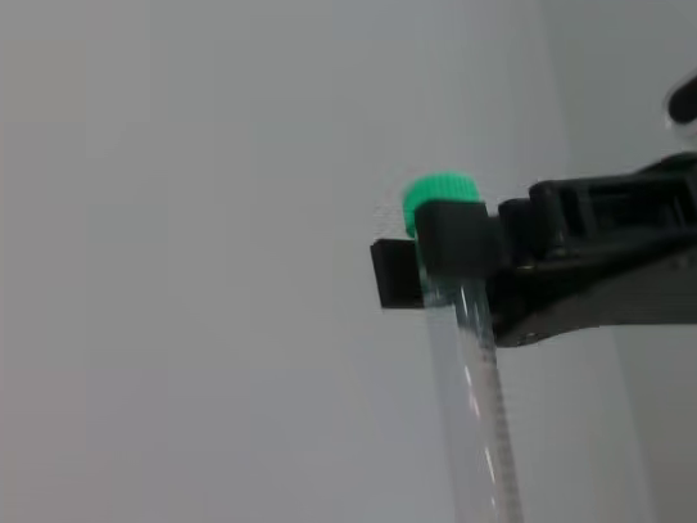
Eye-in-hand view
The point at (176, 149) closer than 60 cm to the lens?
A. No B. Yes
B. Yes
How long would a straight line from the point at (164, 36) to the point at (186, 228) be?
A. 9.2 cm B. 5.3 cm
A. 9.2 cm
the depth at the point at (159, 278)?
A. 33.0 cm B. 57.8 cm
A. 33.0 cm
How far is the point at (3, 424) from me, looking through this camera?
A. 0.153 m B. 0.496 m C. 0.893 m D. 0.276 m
D. 0.276 m
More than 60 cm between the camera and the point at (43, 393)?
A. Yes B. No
B. No
